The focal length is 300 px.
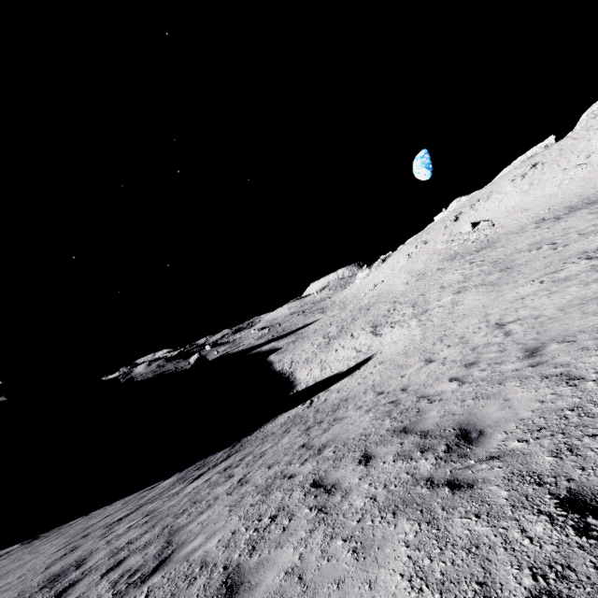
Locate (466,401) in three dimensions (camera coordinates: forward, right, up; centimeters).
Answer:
(634, 356, -217)

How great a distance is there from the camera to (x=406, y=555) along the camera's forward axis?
295cm

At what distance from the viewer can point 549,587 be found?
208cm

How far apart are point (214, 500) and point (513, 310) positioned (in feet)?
45.1

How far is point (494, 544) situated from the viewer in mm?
2621

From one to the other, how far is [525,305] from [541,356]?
772cm

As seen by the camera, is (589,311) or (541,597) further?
(589,311)

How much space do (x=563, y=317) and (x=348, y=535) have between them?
9.09 m

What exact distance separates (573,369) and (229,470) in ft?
36.0

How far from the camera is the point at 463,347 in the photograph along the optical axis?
12172 millimetres

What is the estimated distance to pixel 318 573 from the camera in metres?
3.30

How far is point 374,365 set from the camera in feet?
69.3

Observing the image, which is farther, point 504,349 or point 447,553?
point 504,349

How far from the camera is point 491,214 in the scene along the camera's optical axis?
4984cm

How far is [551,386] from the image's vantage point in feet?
16.5

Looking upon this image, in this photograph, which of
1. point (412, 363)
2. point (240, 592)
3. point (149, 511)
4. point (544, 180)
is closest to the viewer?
point (240, 592)

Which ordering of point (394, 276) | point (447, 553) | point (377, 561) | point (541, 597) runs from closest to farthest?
point (541, 597), point (447, 553), point (377, 561), point (394, 276)

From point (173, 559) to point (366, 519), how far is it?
392cm

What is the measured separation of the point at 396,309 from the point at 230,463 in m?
27.8

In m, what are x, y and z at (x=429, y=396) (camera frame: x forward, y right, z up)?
(8.05, 3.51, -2.63)

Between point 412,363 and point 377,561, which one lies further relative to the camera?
point 412,363

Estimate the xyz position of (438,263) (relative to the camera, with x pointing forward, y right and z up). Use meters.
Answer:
(48.66, 22.73, 5.85)

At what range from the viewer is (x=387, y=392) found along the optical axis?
37.7ft
